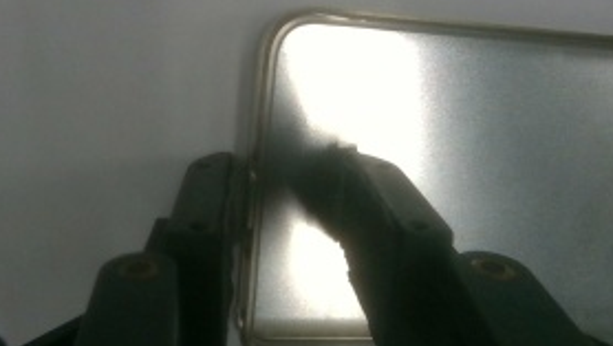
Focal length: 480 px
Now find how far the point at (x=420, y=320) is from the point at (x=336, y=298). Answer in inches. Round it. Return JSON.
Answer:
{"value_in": 2}
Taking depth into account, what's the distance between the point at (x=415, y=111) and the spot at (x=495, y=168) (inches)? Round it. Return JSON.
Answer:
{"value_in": 1}
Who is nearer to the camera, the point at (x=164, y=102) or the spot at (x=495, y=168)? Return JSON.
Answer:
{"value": "point at (x=164, y=102)"}
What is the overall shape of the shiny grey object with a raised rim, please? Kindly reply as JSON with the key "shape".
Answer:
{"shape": "rounded rectangle"}
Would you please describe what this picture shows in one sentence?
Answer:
Two dark gripper fingers are positioned on either side of one edge of a shiny, grey, rectangular object with a raised rim and rounded corners, which lies on a plain grey surface.
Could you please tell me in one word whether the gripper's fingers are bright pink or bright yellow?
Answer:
Black
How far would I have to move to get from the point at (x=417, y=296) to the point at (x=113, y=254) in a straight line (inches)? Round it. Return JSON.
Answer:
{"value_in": 3}
